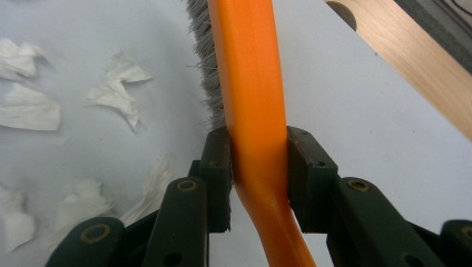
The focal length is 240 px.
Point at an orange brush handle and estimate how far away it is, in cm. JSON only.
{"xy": [243, 25], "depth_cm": 8.5}
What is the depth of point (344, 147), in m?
0.213
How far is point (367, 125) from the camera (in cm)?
22.2
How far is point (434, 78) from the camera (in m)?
0.272
